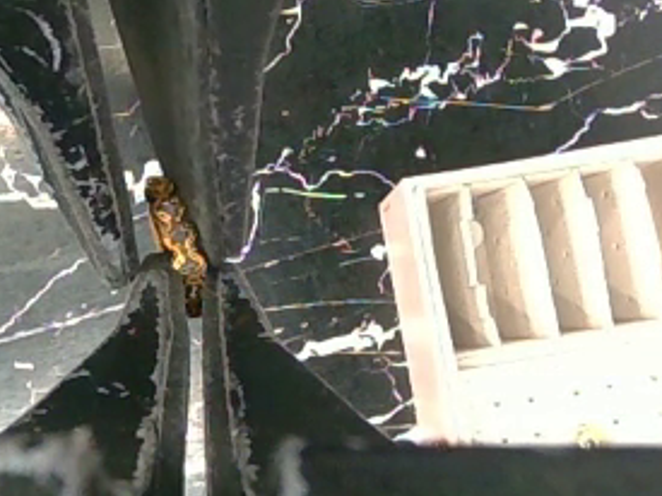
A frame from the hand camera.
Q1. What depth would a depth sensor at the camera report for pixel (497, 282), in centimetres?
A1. 38.0 cm

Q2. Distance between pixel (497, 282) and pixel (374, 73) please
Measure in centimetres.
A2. 11.8 cm

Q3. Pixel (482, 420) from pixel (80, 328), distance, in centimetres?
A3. 18.1 cm

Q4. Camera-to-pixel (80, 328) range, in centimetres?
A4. 41.9 cm

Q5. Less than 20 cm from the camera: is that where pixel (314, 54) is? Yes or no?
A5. no

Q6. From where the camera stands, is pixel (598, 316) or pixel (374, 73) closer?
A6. pixel (598, 316)

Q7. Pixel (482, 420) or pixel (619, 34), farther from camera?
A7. pixel (619, 34)

